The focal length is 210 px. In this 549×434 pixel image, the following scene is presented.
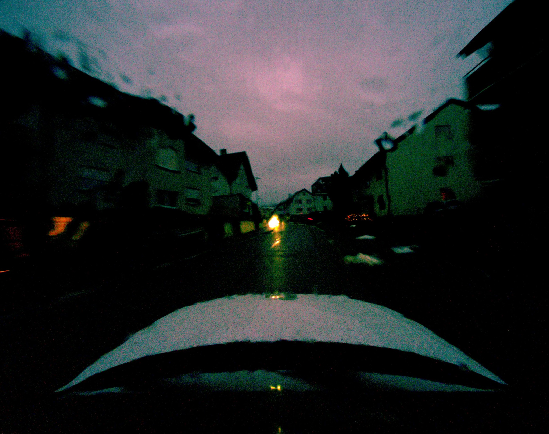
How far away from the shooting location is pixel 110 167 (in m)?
11.9

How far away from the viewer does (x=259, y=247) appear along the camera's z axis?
11.2m

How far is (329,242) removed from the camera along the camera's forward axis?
12118 mm

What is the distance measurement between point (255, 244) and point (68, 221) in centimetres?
944

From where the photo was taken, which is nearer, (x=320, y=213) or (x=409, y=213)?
(x=409, y=213)

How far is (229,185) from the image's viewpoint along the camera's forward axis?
30847 mm

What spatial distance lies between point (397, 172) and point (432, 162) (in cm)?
303

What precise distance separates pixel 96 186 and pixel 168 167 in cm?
394

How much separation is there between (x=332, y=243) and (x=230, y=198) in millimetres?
15312

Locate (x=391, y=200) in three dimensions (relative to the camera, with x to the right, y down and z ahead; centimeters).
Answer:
(994, -130, 1803)

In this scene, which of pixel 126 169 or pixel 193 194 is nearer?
pixel 126 169

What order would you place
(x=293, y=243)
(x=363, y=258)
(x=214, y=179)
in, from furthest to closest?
(x=214, y=179) > (x=293, y=243) > (x=363, y=258)

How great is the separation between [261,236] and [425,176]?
50.1 feet

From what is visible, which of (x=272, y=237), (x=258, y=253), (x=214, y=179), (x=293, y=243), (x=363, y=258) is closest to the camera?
(x=363, y=258)

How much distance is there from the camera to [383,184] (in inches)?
755

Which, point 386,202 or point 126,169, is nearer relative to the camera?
point 126,169

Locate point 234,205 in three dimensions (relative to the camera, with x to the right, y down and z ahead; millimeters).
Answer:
(-5061, -1135, 23590)

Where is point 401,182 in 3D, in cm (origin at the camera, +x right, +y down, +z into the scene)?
(1081, -288, 1803)

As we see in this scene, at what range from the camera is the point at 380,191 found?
20090mm

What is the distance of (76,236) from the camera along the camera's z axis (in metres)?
10.4

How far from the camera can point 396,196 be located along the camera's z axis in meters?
18.0

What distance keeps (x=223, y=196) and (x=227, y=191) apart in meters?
6.43

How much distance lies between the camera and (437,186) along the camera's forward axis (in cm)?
1773
